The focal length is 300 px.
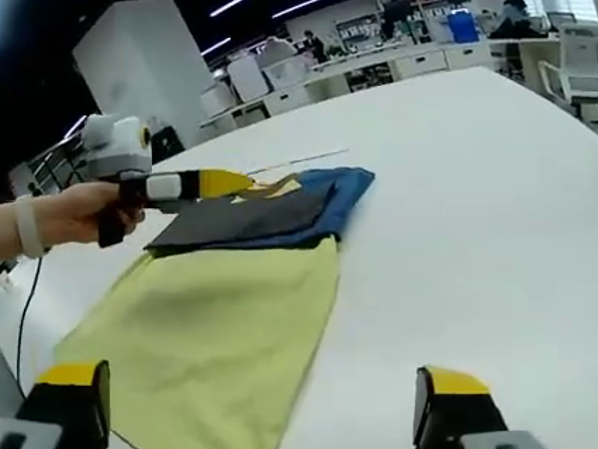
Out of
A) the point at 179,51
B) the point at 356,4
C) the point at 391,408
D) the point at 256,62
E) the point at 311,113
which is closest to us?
the point at 391,408

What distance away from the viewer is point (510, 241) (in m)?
0.204

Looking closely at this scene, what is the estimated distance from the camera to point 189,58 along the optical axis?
2889 millimetres

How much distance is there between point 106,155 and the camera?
0.254m

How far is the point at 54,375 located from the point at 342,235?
271 mm

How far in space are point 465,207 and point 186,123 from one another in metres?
2.992

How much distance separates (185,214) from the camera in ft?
1.710

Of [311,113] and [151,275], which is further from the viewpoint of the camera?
[311,113]

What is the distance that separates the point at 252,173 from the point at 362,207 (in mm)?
321

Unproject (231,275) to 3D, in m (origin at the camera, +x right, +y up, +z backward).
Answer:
(-0.072, -0.055, -0.310)

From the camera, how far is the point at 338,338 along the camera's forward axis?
7.80 inches

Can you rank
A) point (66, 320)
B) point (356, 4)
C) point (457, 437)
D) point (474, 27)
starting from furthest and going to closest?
1. point (356, 4)
2. point (474, 27)
3. point (66, 320)
4. point (457, 437)

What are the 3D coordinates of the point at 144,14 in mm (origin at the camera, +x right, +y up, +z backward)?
(-1595, 2343, -2318)

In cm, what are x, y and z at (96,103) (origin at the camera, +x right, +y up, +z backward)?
(-233.7, 146.8, -268.5)

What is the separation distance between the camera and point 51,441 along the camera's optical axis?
39 millimetres

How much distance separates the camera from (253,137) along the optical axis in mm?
936

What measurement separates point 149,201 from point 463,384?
295 mm

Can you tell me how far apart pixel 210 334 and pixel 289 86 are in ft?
7.744

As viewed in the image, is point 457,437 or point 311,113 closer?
point 457,437

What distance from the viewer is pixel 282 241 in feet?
1.065

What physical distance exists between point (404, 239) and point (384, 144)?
0.859 feet

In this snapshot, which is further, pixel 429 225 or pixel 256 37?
pixel 256 37

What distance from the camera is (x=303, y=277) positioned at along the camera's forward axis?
0.266 metres
